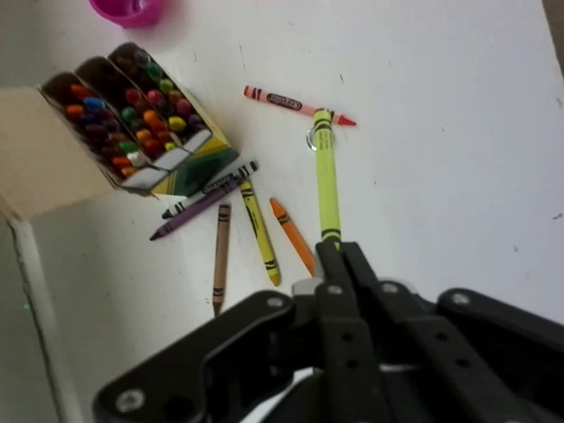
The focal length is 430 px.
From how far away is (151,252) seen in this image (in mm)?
357

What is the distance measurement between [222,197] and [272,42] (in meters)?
0.131

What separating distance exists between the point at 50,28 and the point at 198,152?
211 millimetres

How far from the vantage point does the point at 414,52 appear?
34.0 centimetres

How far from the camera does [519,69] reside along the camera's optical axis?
0.334m

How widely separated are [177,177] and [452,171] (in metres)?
0.208

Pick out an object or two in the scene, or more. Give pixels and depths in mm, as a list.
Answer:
- red crayon (285, 102): 340 mm
- box (203, 171): 313 mm

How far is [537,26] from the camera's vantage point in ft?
1.093

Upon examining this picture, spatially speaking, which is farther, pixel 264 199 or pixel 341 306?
pixel 264 199

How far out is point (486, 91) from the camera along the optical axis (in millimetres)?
336

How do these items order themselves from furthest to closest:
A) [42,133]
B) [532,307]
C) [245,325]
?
[532,307] → [42,133] → [245,325]

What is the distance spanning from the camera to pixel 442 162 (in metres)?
0.338

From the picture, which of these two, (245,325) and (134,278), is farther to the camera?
(134,278)

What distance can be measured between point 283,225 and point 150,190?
0.116 m

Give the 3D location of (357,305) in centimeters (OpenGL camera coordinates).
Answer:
(2.0, -2.6, -11.9)

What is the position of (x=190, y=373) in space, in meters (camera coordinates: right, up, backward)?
(-0.020, -0.035, -0.091)

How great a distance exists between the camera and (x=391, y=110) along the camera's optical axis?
34.1 cm

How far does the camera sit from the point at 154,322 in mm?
358
